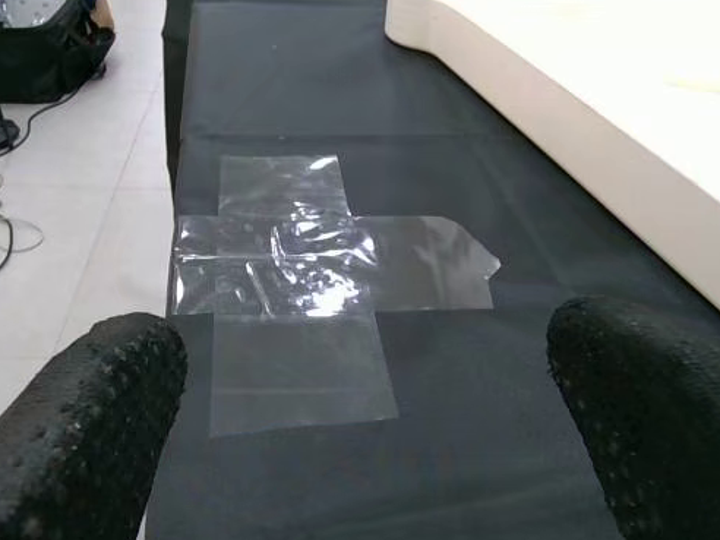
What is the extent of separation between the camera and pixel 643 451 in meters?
0.076

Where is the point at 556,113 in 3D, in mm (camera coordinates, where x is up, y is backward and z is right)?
(78, -300, 98)

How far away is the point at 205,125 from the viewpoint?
30.3cm

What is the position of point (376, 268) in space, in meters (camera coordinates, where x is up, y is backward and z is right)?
(0.001, -0.232, 0.007)

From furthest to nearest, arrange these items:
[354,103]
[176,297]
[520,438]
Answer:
[354,103], [176,297], [520,438]

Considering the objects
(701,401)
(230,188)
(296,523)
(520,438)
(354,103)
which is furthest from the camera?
(354,103)

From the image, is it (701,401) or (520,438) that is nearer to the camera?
(701,401)

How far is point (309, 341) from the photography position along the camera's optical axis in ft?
0.656

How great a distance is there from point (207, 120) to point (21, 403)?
10.24 inches

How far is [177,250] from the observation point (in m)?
0.229

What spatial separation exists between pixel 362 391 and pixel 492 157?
167 mm

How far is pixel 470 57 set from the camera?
360mm

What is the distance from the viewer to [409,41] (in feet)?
1.313

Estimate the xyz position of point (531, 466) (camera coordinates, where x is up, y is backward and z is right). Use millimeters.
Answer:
(-57, -173, 50)

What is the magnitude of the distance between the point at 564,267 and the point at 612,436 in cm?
17.1

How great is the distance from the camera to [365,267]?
9.14 inches

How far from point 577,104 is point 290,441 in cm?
21.3

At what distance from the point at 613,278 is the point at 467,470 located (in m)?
0.116

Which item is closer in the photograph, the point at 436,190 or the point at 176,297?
the point at 176,297

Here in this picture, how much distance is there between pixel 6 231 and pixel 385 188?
4.070 feet

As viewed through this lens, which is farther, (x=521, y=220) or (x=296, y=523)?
(x=521, y=220)

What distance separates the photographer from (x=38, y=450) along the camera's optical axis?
2.35 inches

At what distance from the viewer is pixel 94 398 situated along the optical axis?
6.9 centimetres
